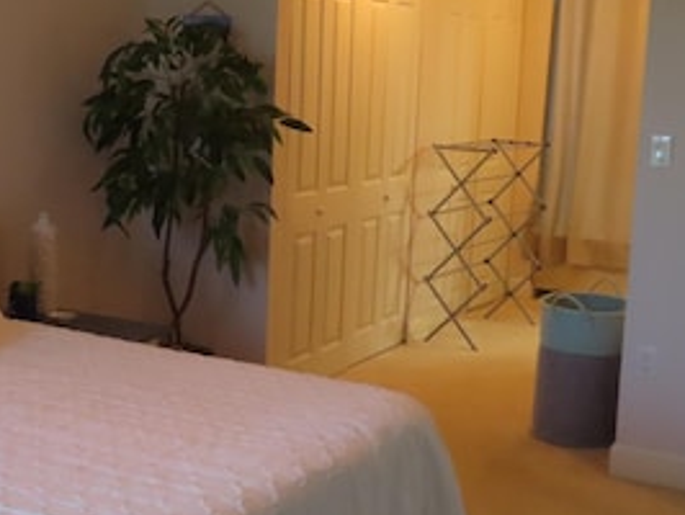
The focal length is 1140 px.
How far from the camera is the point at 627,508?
3.89 m

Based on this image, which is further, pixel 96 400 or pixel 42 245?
pixel 42 245

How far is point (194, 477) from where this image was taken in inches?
86.4

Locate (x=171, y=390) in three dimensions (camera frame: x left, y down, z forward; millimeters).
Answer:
(421, 324, 2770)

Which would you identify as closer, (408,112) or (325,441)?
(325,441)

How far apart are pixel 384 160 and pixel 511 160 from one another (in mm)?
1756

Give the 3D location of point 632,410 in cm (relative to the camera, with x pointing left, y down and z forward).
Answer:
(-102, 54, 416)

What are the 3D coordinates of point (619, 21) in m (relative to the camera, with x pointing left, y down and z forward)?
(-1.63, -1.40, 6.91)

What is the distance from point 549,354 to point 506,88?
2941 millimetres

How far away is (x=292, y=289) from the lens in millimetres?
4854

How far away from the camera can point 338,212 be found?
5179 millimetres

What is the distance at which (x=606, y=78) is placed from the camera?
6970 mm

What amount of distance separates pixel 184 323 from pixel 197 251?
12.9 inches

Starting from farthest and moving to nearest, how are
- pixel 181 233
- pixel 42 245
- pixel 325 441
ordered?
pixel 181 233 > pixel 42 245 > pixel 325 441

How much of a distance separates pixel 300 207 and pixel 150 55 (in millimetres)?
985

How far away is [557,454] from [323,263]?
1341mm

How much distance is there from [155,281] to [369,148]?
48.9 inches

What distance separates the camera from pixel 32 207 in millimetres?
4243

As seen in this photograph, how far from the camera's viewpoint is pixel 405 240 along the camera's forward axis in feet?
19.4

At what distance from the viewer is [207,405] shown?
104 inches

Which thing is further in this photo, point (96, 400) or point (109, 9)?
point (109, 9)

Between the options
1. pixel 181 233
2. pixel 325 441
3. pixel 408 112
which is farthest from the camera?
pixel 408 112

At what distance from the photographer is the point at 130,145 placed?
4.30m
